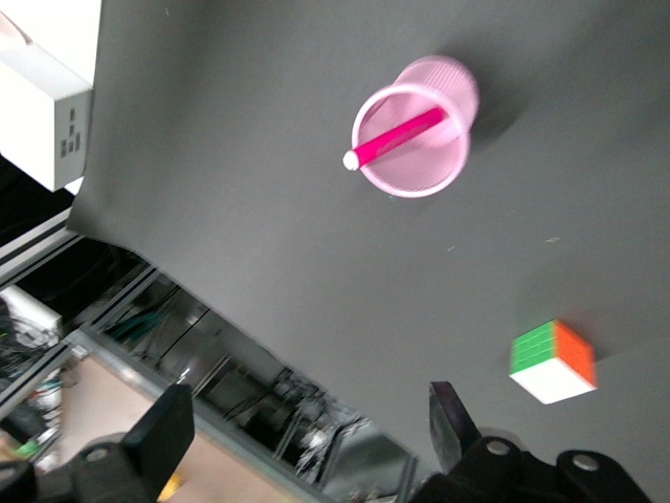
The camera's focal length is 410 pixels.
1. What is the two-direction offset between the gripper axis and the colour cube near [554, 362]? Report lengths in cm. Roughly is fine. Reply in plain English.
The in-plane displacement from the gripper axis to the colour cube near [554, 362] amounts to 24 centimeters to the right and 8 centimeters down.
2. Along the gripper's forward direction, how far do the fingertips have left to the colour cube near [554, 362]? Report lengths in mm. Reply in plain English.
For the fingertips to be even with the colour cube near [554, 362], the arm must advance 266 millimeters.
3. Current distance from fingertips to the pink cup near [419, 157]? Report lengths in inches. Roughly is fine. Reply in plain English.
Straight-line range from the fingertips to the pink cup near [419, 157]: 11 inches.
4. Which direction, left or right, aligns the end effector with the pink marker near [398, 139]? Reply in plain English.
Measured against the claw, the pink marker near [398, 139] lies right.
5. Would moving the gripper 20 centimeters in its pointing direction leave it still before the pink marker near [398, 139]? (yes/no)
no
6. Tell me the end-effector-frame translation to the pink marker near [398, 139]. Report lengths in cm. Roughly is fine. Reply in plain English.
The hand-frame displacement from the fingertips to the pink marker near [398, 139] is 6 centimeters to the right, 14 centimeters up and 17 centimeters forward.
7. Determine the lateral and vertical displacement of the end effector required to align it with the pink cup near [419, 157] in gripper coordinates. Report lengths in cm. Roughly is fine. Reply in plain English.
The in-plane displacement from the gripper axis to the pink cup near [419, 157] amounts to 8 centimeters to the right and 13 centimeters up.
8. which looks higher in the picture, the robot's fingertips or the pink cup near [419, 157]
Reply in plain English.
In the picture, the pink cup near [419, 157] appears higher than the robot's fingertips.
